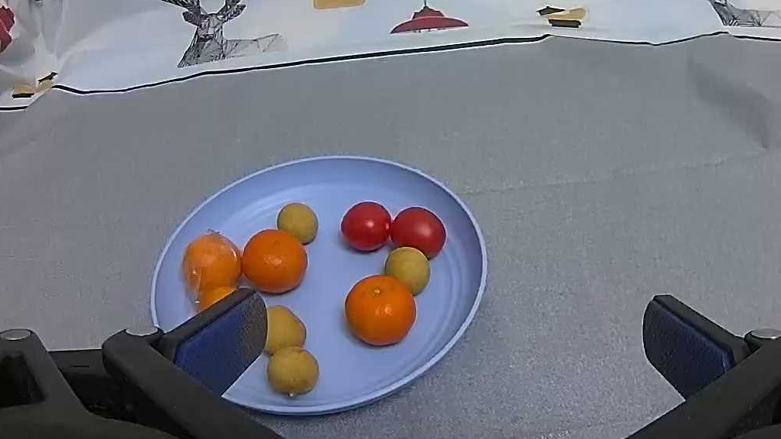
I'm curious how wide the orange at <376, 303> is. Round it.
Answer:
~4 cm
So how far away from us is the orange at <376, 303> in this picture? Round it.
Answer:
~30 cm
How far away does the yellow-green fruit at <407, 265> sit from the point where this was shot? Round it.
Answer:
~33 cm
How far away from the viewer does the light blue plate sit? Round it.
Answer:
~29 cm
